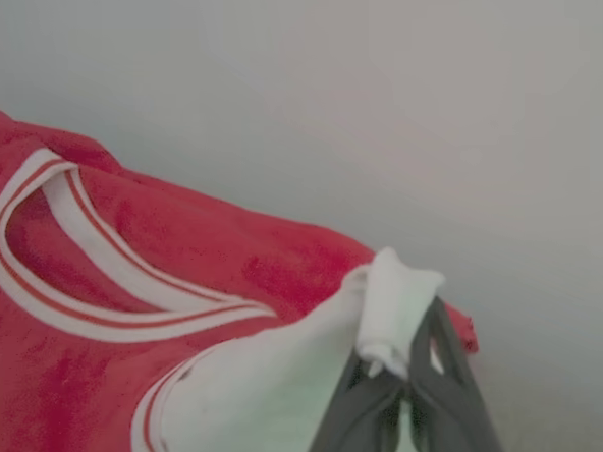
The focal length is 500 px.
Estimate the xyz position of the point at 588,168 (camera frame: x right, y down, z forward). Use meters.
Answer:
(0.179, -0.036, 0.292)

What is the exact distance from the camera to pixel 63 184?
0.30m

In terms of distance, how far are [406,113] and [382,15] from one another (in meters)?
0.06

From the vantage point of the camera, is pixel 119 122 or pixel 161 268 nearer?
pixel 161 268

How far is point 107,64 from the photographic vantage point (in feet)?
1.44

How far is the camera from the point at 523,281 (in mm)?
364

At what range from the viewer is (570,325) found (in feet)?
1.20

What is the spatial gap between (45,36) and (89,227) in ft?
0.82

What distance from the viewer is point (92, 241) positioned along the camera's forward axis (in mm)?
288

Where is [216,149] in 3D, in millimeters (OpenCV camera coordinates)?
(-69, -64, 438)

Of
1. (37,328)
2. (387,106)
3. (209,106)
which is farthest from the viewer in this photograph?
(209,106)

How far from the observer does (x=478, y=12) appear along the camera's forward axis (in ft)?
0.90

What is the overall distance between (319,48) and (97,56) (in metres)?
0.20

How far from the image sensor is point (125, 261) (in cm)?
28.2

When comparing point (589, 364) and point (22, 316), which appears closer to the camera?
point (22, 316)

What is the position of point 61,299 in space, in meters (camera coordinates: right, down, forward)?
(-0.118, 0.037, 0.276)

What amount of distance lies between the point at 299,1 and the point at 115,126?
229 millimetres

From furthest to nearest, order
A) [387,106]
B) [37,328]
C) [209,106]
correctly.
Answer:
1. [209,106]
2. [387,106]
3. [37,328]

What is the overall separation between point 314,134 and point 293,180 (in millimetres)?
50

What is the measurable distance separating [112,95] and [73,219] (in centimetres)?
19.9

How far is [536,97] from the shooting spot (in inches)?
11.15

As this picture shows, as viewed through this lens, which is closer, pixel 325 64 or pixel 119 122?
pixel 325 64

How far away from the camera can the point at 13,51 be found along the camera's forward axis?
488 millimetres
